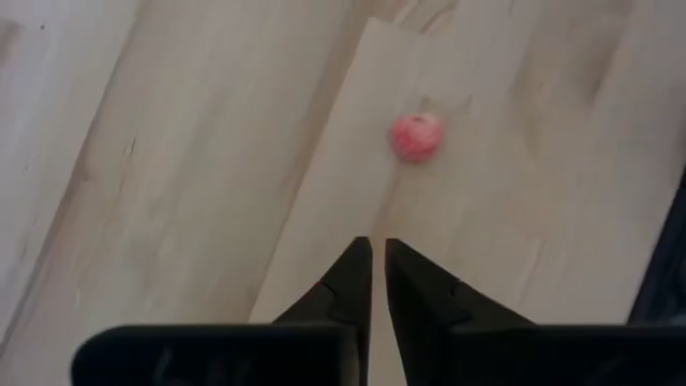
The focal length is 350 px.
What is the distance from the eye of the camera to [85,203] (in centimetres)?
21.8

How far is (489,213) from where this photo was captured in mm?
207

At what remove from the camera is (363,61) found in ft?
0.701

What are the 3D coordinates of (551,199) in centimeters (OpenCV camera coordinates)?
(12.3, 0.2, 20.6)

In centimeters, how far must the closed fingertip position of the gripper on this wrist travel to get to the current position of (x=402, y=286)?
2.6

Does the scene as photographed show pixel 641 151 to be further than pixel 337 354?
Yes

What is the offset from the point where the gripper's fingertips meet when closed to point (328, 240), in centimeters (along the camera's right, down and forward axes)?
(-2.0, 0.8, 10.1)

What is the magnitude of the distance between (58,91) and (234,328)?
26.7cm

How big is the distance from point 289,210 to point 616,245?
0.195 m

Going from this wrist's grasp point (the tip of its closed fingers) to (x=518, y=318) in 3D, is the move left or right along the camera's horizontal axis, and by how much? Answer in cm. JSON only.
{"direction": "right", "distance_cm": 2.1}

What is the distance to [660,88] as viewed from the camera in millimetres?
205

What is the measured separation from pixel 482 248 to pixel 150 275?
0.204 metres

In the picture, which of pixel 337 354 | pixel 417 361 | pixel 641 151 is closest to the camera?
pixel 337 354

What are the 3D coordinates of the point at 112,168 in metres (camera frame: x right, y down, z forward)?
(-0.148, -0.017, 0.218)

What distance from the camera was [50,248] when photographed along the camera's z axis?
21.7 cm

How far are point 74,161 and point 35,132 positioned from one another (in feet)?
0.106

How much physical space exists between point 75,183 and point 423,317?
0.241 metres

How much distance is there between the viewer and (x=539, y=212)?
20.6 cm

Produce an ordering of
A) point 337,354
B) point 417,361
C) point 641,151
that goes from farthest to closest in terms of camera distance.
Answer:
1. point 641,151
2. point 417,361
3. point 337,354

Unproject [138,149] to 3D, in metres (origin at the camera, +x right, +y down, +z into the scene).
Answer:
(-0.131, -0.029, 0.217)

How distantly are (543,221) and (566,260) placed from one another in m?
0.026

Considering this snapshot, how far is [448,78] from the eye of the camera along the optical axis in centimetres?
21.1

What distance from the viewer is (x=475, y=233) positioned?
20.7cm

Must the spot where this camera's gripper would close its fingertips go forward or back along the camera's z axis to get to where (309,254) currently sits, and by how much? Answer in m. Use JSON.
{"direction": "forward", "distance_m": 0.101}

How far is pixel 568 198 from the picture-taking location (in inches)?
8.07

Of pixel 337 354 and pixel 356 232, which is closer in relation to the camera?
pixel 337 354
